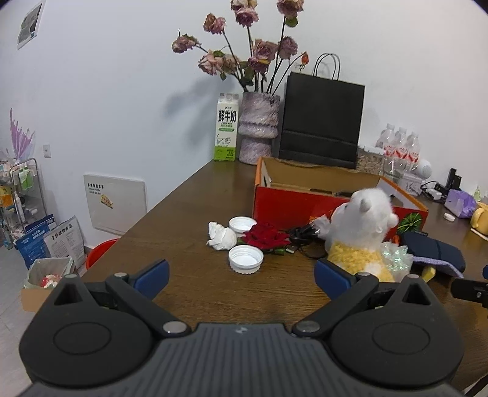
Q: A robot ignoring depth compares the image sizes of the vase and the small white cap @ (244, 258). Would it underestimate or overestimate the true size of the small white cap @ (244, 258) relative to the vase?
A: Overestimate.
Q: Would the vase need a longer hook than the small white cap @ (244, 258) to pull it in to the camera?
A: Yes.
